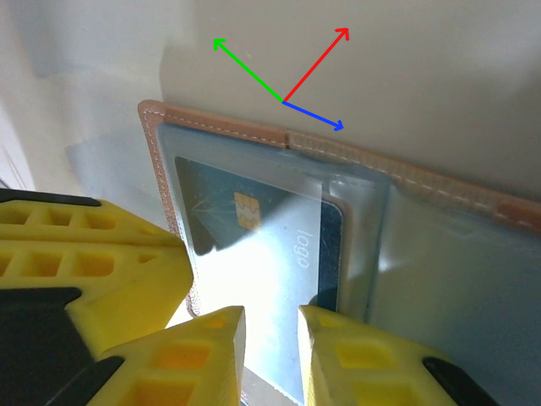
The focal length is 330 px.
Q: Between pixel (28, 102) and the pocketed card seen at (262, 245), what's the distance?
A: approx. 7.8 in
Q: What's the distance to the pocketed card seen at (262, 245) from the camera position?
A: approx. 3.7 in
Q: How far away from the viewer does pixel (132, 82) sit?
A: approx. 4.5 in
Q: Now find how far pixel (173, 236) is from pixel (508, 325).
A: approx. 3.8 in
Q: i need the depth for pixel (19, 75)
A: approx. 7.5 in
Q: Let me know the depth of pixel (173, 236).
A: approx. 4.6 in
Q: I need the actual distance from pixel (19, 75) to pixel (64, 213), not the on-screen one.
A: approx. 5.4 in
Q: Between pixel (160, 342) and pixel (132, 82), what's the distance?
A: approx. 3.4 in
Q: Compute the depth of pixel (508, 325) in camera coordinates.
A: approx. 2.4 in
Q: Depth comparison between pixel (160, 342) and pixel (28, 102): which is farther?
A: pixel (28, 102)
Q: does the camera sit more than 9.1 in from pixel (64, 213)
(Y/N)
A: N
